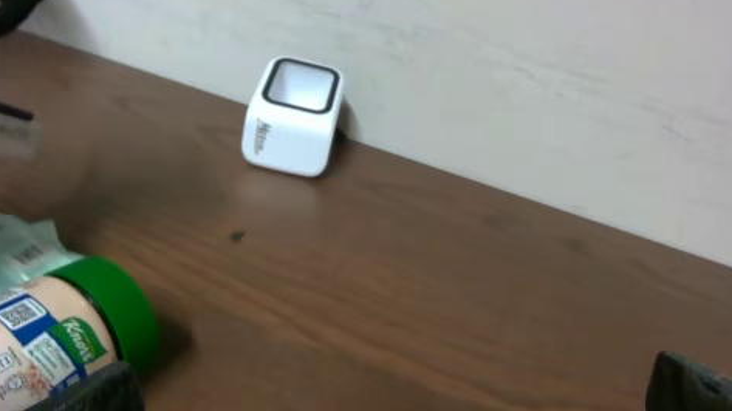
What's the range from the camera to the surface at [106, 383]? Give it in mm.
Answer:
86 mm.
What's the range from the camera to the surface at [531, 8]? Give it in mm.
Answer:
510 mm.
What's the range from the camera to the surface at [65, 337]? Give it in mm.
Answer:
226 mm.
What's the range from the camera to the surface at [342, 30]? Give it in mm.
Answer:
577 mm.
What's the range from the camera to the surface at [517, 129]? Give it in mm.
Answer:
564 mm.
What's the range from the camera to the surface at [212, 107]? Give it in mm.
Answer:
624 mm.
